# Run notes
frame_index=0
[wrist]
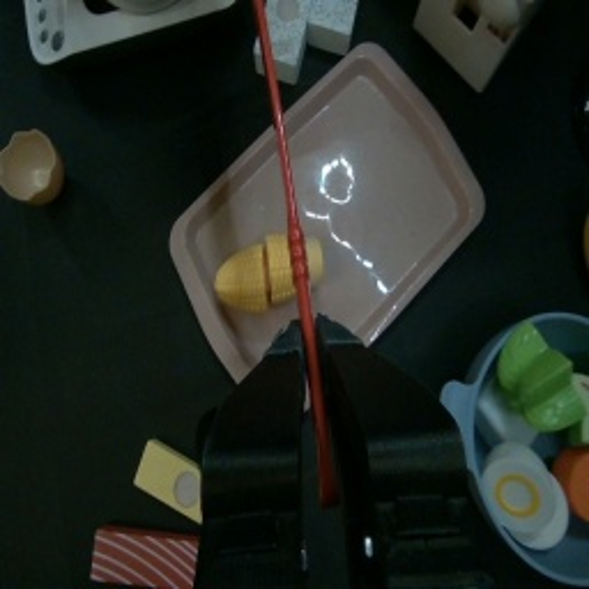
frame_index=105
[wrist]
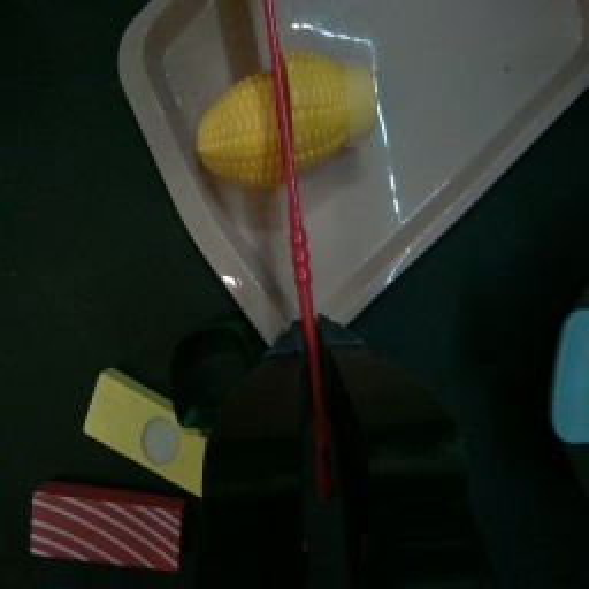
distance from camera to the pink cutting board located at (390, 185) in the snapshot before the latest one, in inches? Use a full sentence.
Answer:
The distance from the camera to the pink cutting board located at (390, 185) in the snapshot before the latest one is 11.4 inches.
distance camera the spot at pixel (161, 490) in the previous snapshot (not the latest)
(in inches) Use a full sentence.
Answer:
The spot at pixel (161, 490) in the previous snapshot (not the latest) lies at roughly 9.8 inches from the camera.
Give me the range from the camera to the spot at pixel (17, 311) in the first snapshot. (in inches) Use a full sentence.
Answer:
The distance from the camera to the spot at pixel (17, 311) in the first snapshot is 11.0 inches.
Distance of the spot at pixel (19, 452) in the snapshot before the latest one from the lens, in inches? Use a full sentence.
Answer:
The spot at pixel (19, 452) in the snapshot before the latest one is at a depth of 10.3 inches.
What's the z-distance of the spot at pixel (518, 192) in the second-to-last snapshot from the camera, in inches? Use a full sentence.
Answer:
Along the camera's viewing axis, the spot at pixel (518, 192) in the second-to-last snapshot is 11.6 inches out.
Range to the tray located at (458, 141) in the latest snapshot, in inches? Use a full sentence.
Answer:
Looking through the camera, the tray located at (458, 141) in the latest snapshot is about 7.4 inches away.
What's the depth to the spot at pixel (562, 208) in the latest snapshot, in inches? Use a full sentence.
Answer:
From the lens, the spot at pixel (562, 208) in the latest snapshot is about 7.6 inches away.
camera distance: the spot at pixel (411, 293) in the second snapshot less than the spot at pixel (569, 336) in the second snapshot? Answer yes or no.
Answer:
no
